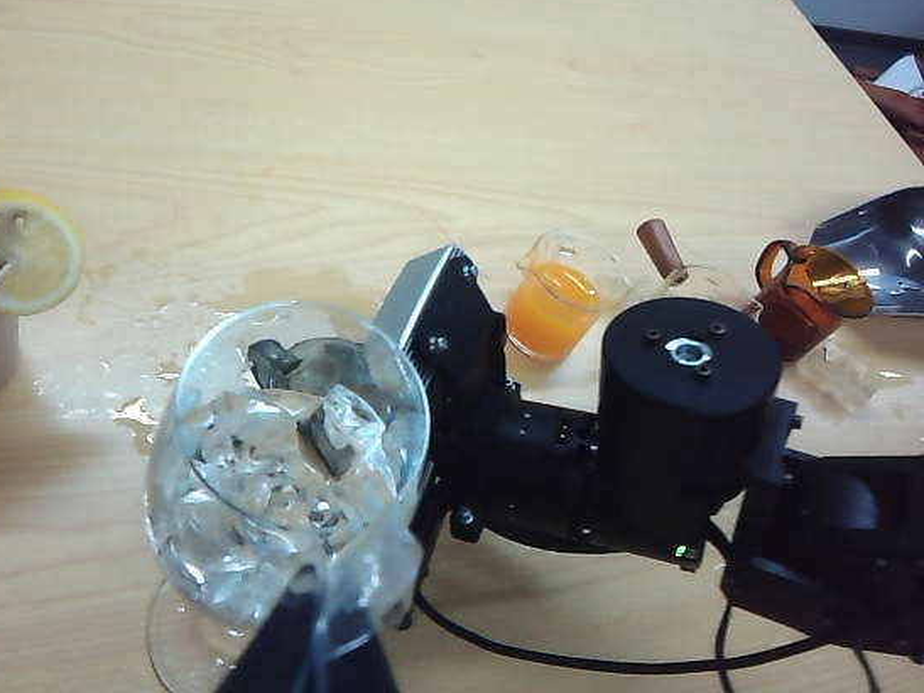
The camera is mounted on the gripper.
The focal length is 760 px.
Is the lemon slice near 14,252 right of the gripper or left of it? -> Left for the lemon slice near 14,252.
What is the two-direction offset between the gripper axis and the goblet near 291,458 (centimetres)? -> In gripper coordinates, pointing the fingers straight at the goblet near 291,458 calls for a shift of 1.9 centimetres to the left and 5.5 centimetres down.
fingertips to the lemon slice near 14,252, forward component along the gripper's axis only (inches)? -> The lemon slice near 14,252: 8.5 inches.
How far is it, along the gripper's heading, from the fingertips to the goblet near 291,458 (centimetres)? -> 8.7 centimetres or so.
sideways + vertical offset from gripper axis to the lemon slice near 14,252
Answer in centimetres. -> Aligning the claw with the lemon slice near 14,252 in the tool frame takes 14.9 centimetres to the left and 5.9 centimetres down.
